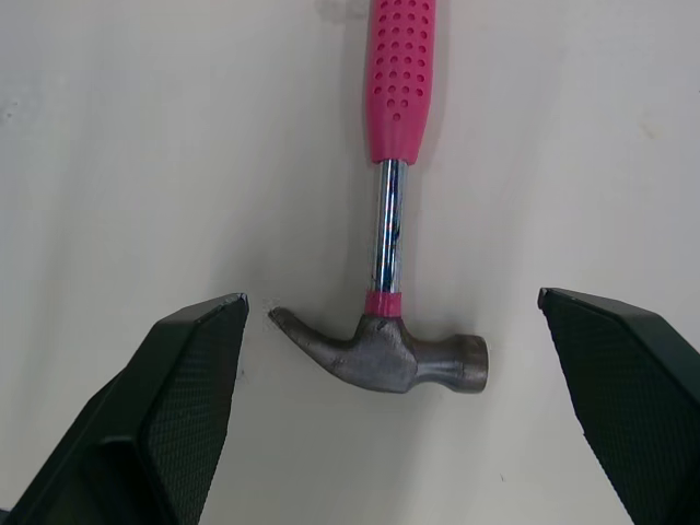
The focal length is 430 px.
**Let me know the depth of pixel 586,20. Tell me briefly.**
The z-distance from the camera to pixel 586,20 is 15.1 cm.

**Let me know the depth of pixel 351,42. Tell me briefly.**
The z-distance from the camera to pixel 351,42 is 15.3 cm.

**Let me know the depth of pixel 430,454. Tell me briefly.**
The z-distance from the camera to pixel 430,454 is 14.8 cm.

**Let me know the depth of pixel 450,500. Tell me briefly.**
The z-distance from the camera to pixel 450,500 is 14.7 cm.

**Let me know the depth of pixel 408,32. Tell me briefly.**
The z-distance from the camera to pixel 408,32 is 14.2 cm.

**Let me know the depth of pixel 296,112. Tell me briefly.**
The z-distance from the camera to pixel 296,112 is 15.3 cm.

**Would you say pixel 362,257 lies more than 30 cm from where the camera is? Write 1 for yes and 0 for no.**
0

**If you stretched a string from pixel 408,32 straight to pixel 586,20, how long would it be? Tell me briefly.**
Between pixel 408,32 and pixel 586,20, the distance is 6.6 cm.

